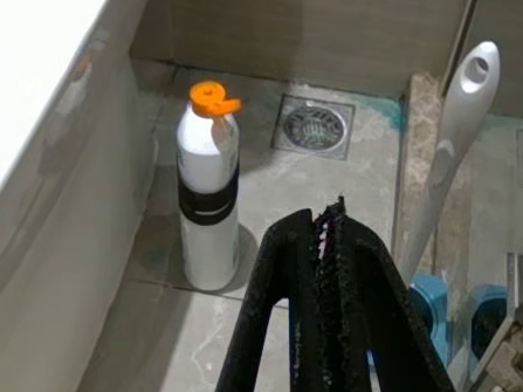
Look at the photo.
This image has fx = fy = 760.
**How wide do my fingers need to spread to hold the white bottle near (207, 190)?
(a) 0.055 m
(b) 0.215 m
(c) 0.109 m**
(a) 0.055 m

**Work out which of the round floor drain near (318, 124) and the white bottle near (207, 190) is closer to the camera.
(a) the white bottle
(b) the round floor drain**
(a) the white bottle

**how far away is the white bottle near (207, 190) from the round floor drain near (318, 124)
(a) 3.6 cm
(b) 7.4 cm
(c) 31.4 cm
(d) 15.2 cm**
(c) 31.4 cm

